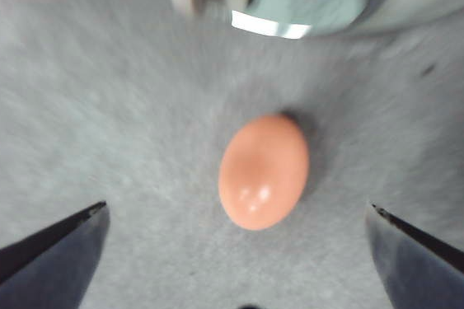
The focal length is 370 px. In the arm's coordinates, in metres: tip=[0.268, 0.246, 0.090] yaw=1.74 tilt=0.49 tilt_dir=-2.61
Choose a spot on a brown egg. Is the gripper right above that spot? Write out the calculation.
Brown egg: pixel (264, 166)
Where the gripper would land: (260, 202)
Offset right in the image: about 0.002 m
Offset up in the image: about 0.017 m
Image right, in the arm's axes = (cos(yaw), sin(yaw)) = (cos(1.74), sin(1.74)) = (-0.168, 0.986)
Image up, in the arm's axes = (-sin(yaw), cos(yaw)) = (-0.986, -0.168)
Move = offset right * image right + offset up * image up = 0.002 * (-0.168, 0.986) + 0.017 * (-0.986, -0.168) = (-0.017, -0.001) m
New position = tip + move = (0.268, 0.246) + (-0.017, -0.001) = (0.251, 0.245) m
Distance to move = sqrt((-0.017)^2 + (-0.001)^2) = 0.017 m
Lined up (within 0.02 m)? 0.017 < 0.02, so yes
